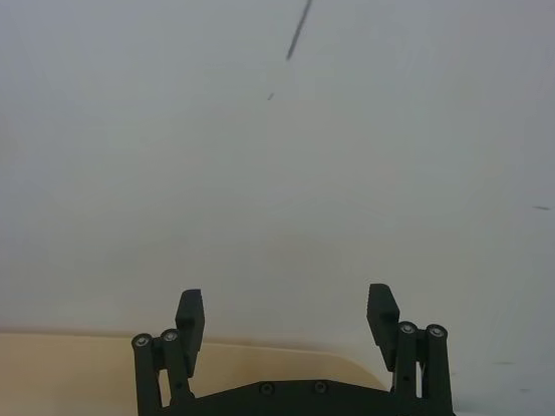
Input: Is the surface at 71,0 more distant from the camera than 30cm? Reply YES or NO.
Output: NO
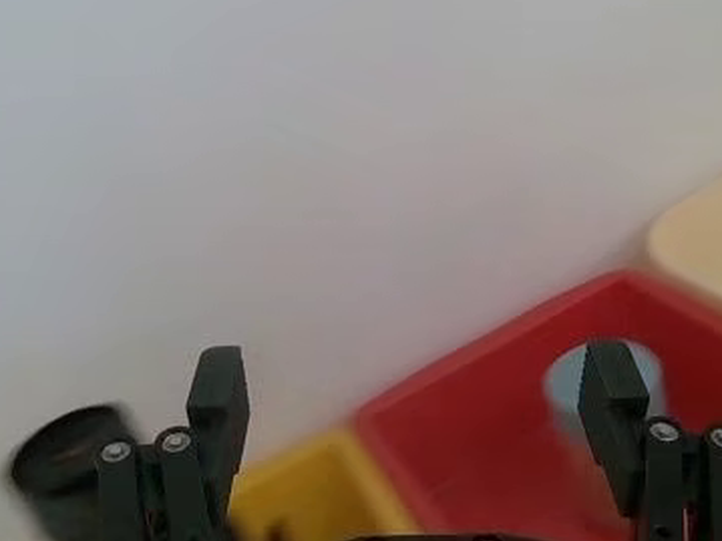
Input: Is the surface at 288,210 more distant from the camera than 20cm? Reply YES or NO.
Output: YES
